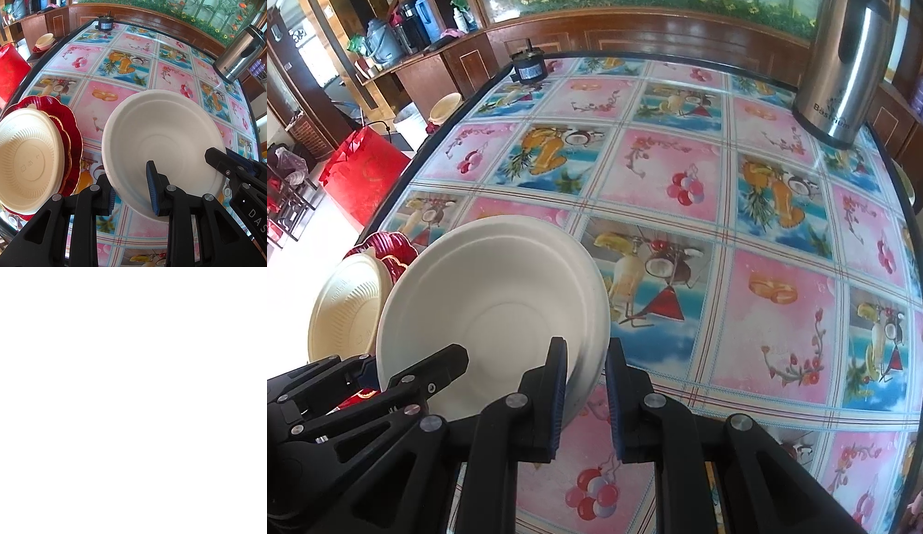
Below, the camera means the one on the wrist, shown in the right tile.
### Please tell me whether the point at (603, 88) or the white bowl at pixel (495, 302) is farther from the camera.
the point at (603, 88)

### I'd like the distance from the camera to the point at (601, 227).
274 mm

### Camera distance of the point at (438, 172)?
359 mm

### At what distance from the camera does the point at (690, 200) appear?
277 mm

